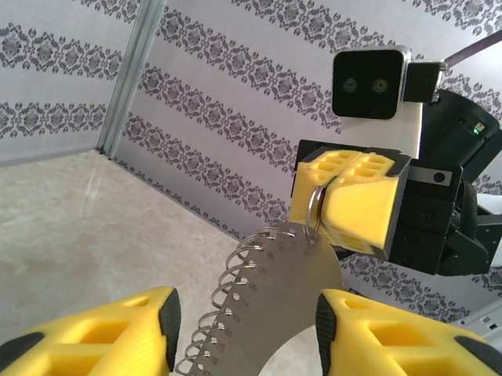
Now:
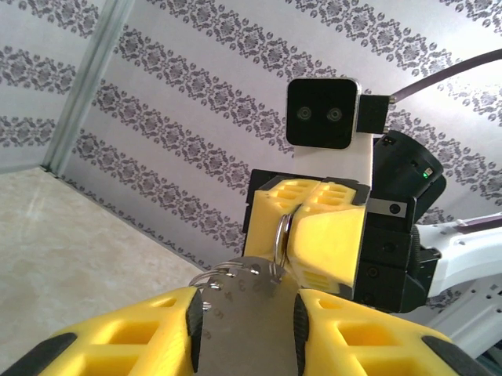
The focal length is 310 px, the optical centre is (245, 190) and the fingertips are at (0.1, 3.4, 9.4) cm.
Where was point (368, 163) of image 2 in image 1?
[415, 131]
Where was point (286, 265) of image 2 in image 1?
[322, 228]
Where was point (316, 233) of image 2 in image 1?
[348, 202]
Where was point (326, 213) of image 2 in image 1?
[358, 184]
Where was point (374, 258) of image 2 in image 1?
[414, 224]
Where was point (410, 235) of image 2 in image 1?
[453, 203]
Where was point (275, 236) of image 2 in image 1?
[308, 206]
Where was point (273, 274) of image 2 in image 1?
[307, 236]
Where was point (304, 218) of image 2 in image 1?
[337, 189]
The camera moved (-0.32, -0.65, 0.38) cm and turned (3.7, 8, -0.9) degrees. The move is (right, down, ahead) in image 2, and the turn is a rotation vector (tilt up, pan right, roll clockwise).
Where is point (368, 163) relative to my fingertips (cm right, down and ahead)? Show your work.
Same point in image 1: (415, 131)
Lens distortion: small
Without the rotation = (415, 131) rotated by (-3.7, -8, 0.9) degrees = (362, 157)
Shift in x = 362 − 368 = -6 px, too small to triangulate
Depth ≈ 19.1 cm
Right of the camera = (x − centre x) × depth ÷ focal length = (368 − 245) × 19.1 ÷ 310 = 7.6 cm
Down from the camera = (y − centre y) × depth ÷ focal length = (163 − 190) × 19.1 ÷ 310 = -1.7 cm
Offset = (right, down, depth) − fingertips = (7.6, -1.7, 19.1) − (0.1, 3.4, 9.4) = (7.5, -5.1, 9.7) cm
Between the fingers? no
